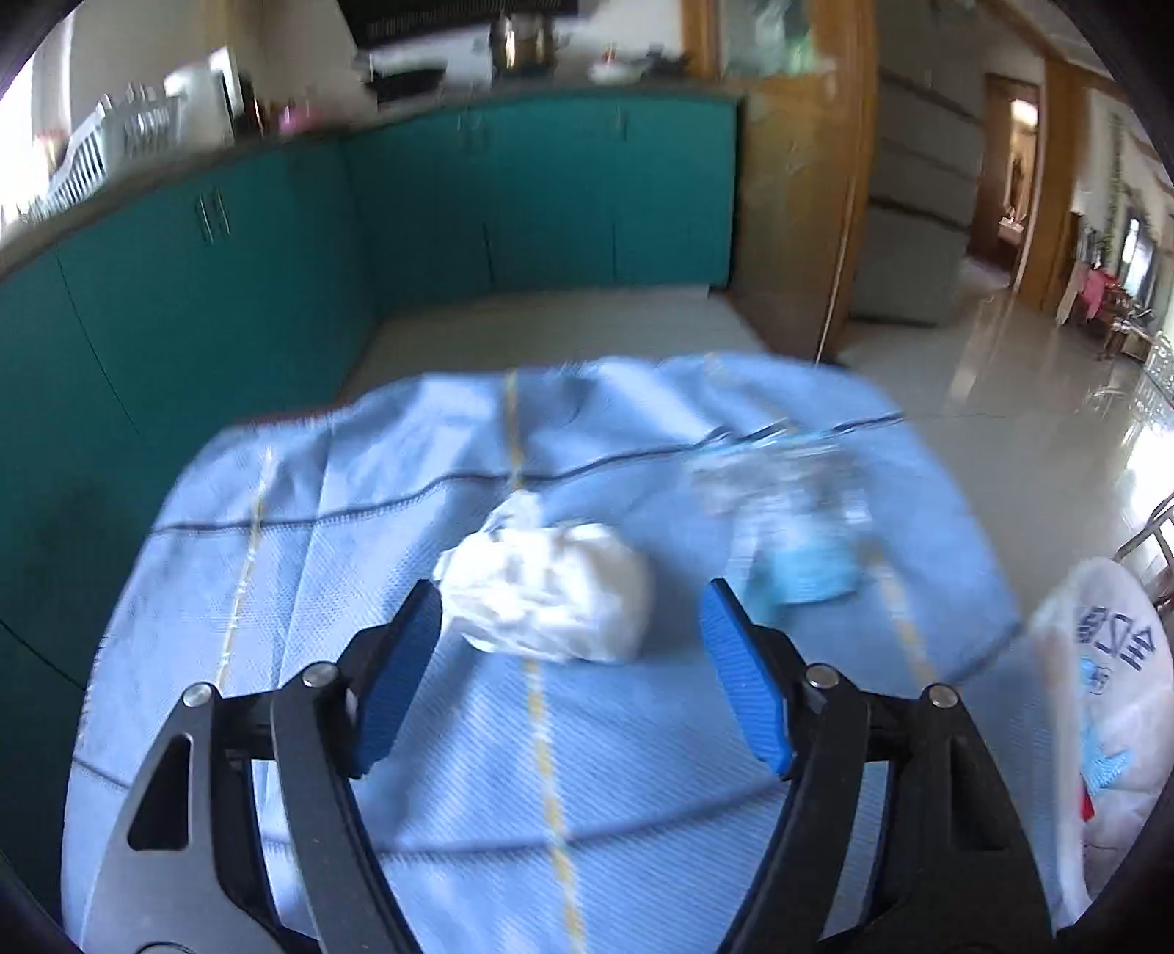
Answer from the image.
Along whichever side is longest, how long is the white plastic bag at 523,588? Answer in meters. Just the number. -> 0.071
